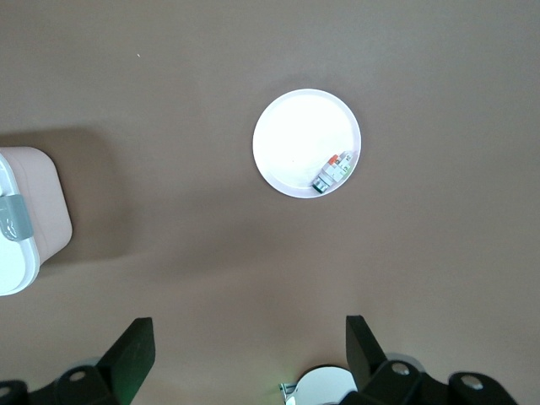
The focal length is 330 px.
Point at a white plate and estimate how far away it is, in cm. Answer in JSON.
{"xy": [308, 126], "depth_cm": 56.3}
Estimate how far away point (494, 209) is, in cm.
59.4
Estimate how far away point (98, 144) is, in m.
0.582
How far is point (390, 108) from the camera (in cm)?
55.5
